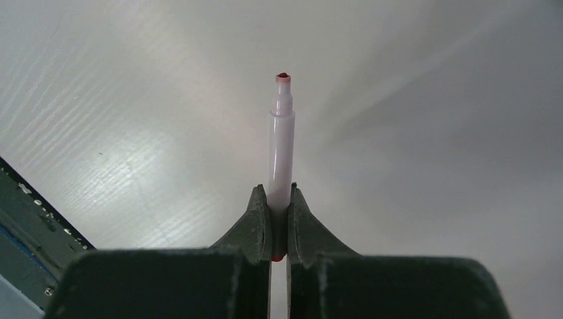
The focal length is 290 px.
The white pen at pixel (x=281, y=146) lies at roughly 9.6 centimeters from the camera.
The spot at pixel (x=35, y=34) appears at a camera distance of 17.8 centimeters.
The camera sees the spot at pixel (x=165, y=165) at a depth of 19.9 centimeters.
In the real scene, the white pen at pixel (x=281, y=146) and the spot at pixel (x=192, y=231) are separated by 15.3 centimeters, point to point.
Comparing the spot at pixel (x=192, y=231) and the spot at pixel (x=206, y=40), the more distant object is the spot at pixel (x=192, y=231).
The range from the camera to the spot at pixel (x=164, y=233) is 22.5 centimeters.
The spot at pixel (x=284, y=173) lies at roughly 10.2 centimeters from the camera.
